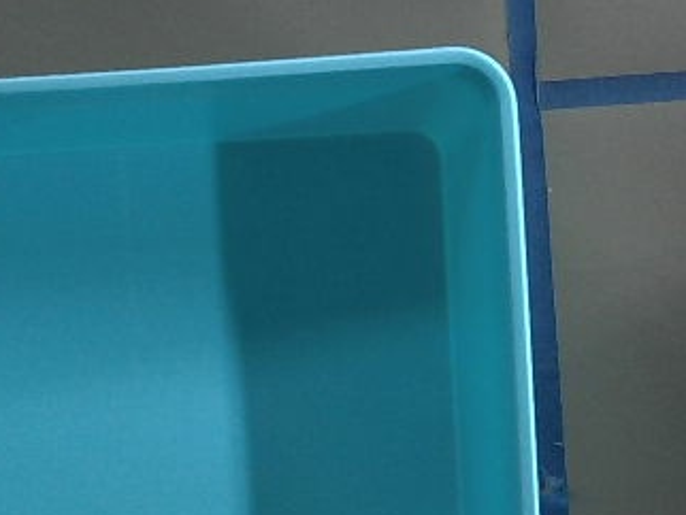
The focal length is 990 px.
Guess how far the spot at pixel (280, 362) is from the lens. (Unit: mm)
348

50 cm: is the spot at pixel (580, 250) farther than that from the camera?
no

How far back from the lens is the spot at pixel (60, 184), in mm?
348

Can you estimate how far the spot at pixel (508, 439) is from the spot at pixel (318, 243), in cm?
11.1

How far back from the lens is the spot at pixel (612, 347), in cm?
34.8

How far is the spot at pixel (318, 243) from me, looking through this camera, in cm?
34.7

